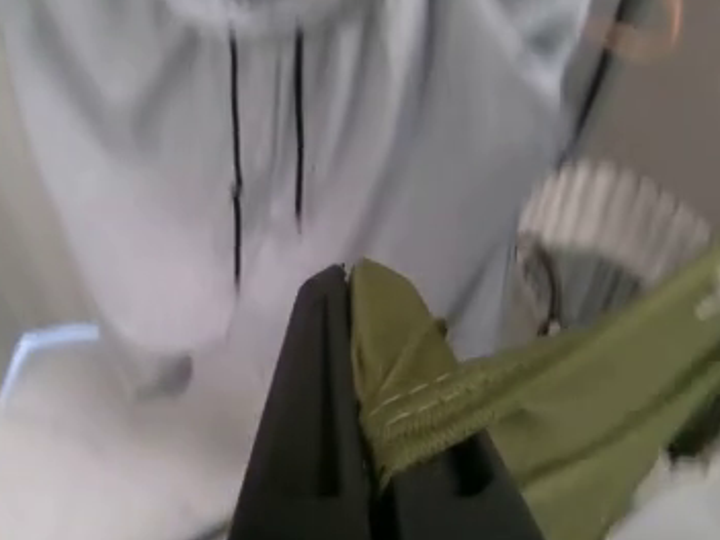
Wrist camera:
<question>From where this photo was taken, how far away is the spot at pixel 234,261 (inches)? Roughly is fine. Spell it out.</question>
<answer>Twenty-one inches</answer>
<question>From where this photo was taken, how far away is the spot at pixel 181,177 (inches)? Roughly is fine. Spell it out.</question>
<answer>Nineteen inches</answer>
<question>From where this photo was taken, how far away is the spot at pixel 161,485 (inches)? Roughly is fine. Spell it out.</question>
<answer>Forty-three inches</answer>
<question>From where this photo was taken, how far away is the spot at pixel 144,64 (inches)? Roughly is fine. Spell it out.</question>
<answer>Seventeen inches</answer>
